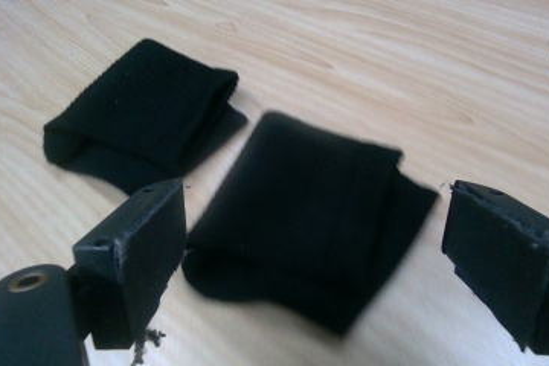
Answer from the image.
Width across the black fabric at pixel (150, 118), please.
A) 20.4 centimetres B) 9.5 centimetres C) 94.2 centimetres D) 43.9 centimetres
B

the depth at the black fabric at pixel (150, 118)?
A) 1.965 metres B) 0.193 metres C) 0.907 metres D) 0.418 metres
B

